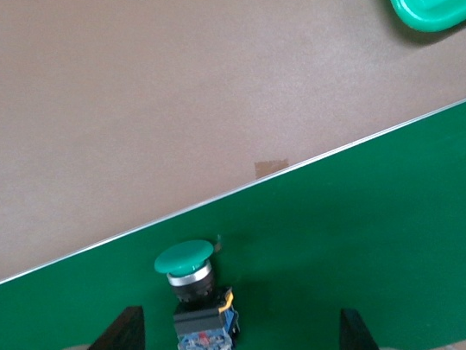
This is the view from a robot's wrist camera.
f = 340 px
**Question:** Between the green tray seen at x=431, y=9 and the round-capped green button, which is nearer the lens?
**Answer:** the round-capped green button

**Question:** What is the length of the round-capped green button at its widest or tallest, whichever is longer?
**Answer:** 1.5 inches

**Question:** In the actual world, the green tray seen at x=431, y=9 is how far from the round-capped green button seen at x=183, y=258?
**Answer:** 10.1 inches

